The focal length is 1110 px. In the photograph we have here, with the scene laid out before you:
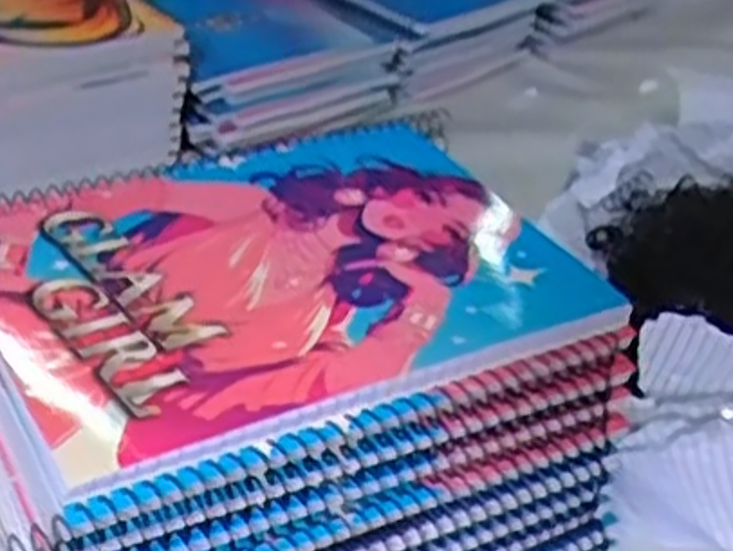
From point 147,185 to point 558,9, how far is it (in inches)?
24.40

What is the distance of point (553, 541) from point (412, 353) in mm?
101

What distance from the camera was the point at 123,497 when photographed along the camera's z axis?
0.292m

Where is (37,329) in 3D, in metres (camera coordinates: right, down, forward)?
(-0.101, 0.017, 0.334)

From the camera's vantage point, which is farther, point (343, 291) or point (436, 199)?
point (436, 199)

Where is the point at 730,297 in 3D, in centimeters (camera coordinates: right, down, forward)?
(18.5, 1.1, 57.7)

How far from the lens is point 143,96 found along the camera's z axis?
67.6cm

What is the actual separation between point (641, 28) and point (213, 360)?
2.619ft

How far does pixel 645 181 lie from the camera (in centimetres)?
62.5

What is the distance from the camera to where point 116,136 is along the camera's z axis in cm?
67.8

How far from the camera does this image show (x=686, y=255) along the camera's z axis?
0.592 metres

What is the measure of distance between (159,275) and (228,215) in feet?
0.148

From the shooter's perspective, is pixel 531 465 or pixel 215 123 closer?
pixel 531 465

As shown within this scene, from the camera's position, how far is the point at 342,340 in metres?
0.344

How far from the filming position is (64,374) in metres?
0.320

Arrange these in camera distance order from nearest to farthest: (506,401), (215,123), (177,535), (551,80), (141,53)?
(177,535) < (506,401) < (141,53) < (215,123) < (551,80)

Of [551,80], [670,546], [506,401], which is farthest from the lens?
[551,80]

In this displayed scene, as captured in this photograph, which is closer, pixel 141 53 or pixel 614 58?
pixel 141 53

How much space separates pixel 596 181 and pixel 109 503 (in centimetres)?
38.7

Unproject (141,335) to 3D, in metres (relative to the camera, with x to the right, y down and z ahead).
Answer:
(-0.069, 0.018, 0.338)

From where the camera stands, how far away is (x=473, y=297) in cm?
36.8

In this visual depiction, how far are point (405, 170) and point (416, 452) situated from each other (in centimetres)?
13.5

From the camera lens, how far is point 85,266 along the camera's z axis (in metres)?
0.365
